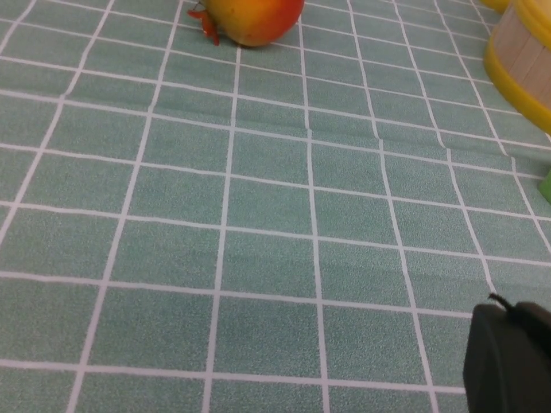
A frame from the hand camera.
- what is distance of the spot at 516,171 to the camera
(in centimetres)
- 34.4 centimetres
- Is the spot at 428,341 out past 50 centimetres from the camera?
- no
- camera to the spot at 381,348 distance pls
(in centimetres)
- 22.7 centimetres
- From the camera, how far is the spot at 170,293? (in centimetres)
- 22.6 centimetres
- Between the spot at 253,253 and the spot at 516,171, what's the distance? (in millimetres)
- 202 millimetres
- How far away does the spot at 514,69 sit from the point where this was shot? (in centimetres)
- 40.3 centimetres
